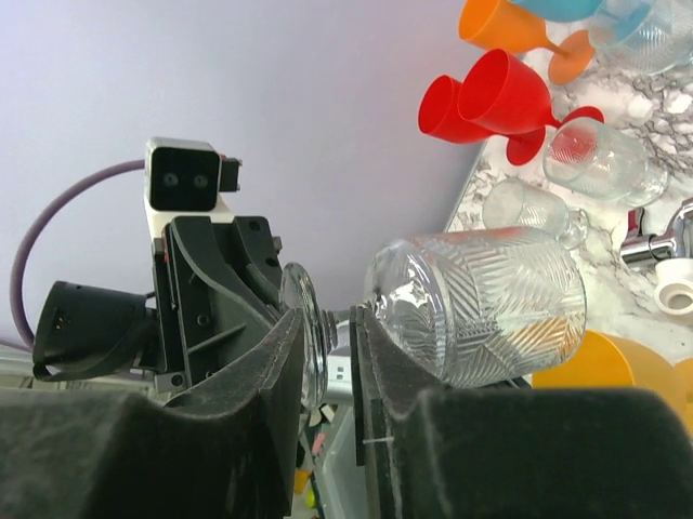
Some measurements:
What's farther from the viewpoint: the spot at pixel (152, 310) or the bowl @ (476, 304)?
spot at pixel (152, 310)
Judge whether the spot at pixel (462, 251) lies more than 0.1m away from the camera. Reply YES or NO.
YES.
